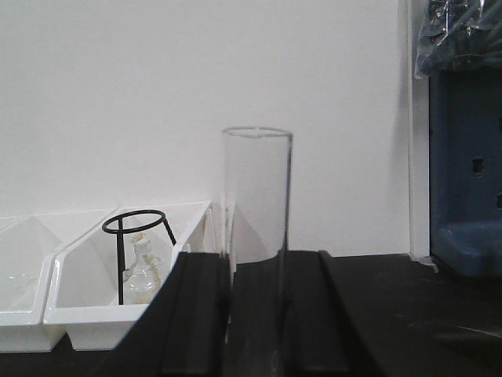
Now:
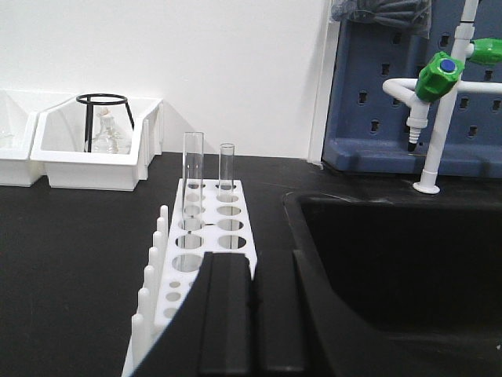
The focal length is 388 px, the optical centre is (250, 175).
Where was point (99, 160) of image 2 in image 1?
[130, 316]
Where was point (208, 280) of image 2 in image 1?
on the gripper
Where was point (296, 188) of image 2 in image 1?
[410, 317]
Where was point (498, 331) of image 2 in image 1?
out of view
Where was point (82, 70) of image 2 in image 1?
[116, 181]
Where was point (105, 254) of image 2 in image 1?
out of view
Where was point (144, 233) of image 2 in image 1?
out of view
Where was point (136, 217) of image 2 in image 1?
out of view
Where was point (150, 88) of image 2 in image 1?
[195, 190]
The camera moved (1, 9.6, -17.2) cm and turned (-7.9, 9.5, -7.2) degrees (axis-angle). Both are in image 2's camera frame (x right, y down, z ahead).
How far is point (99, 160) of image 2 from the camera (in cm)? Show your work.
Same point in image 1: (130, 316)
Lens distortion: small
Without the rotation = (130, 316) rotated by (7.9, -9.5, 7.2) degrees = (47, 245)
Parallax in y = 245 - 160 = 85 px
Pixels from centre = 245 - 175 = 70 px
Depth = (focal length * move down - pixels from centre * move ahead) / parallax = (388 * 9.6 - 70 * (-17.2)) / 85 = (3724.8 - (-1204)) / 85 = 4928.8 / 85 = 58.0 cm
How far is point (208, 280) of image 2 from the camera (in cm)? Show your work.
Same point in image 1: it moves with the camera, so can't triangulate
Depth: about 9.9 cm
